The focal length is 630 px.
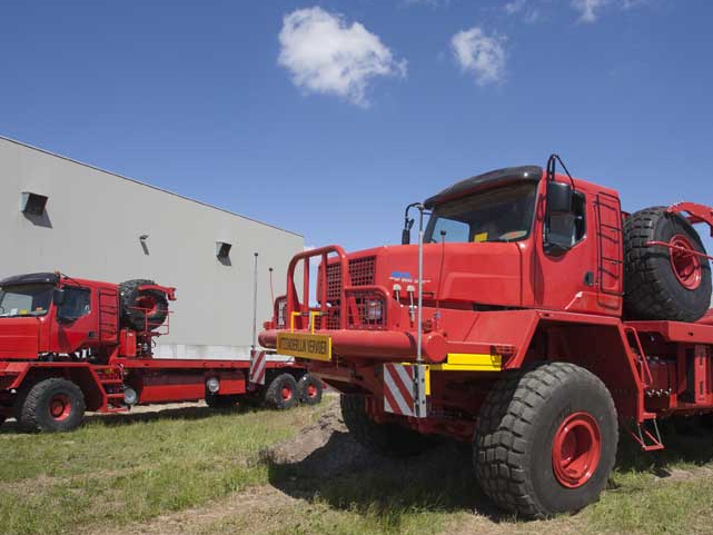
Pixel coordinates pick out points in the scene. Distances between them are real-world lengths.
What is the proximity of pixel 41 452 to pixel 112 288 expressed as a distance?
4.66 m

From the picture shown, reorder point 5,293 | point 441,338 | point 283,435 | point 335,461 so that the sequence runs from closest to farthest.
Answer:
point 441,338 < point 335,461 < point 283,435 < point 5,293

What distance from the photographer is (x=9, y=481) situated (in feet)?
22.0

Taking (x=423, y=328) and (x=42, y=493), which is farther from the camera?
(x=42, y=493)

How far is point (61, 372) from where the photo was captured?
1150 centimetres

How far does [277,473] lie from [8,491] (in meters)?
2.45

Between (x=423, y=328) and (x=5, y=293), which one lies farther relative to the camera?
(x=5, y=293)

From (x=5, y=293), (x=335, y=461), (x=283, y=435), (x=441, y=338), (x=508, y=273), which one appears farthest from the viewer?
(x=5, y=293)

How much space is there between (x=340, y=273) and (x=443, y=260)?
3.04 feet

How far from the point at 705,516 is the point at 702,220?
3583mm

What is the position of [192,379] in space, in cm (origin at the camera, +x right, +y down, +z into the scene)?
(-325, 229, 1310)

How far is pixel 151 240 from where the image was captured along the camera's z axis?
26053 mm

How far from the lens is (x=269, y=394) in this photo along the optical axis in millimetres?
13974

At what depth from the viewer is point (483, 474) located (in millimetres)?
4610

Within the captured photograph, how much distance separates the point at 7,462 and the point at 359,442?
4158mm

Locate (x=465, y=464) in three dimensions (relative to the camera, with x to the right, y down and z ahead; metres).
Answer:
(1.12, 2.02, 6.29)

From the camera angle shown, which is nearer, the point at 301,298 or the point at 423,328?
the point at 423,328

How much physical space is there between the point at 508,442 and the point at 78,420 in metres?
8.92

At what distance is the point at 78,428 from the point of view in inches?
436

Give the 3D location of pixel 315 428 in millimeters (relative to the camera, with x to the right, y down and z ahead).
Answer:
(-504, 2055, 8028)

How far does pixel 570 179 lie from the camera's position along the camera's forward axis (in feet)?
18.6

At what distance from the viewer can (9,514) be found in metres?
5.14

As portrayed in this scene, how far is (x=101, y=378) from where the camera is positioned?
11902 millimetres
